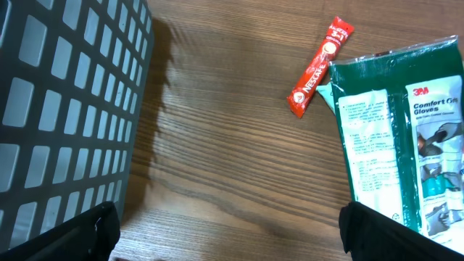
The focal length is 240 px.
How far sideways must you move the gripper to be aligned with the red Nescafe stick sachet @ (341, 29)?
1) right: 155 mm
2) left: 155 mm
1
you need to point at the red Nescafe stick sachet - up or down in your camera picture?
1) up
2) down
1
distance camera the red Nescafe stick sachet
1) 235 mm
2) 475 mm
3) 334 mm
3
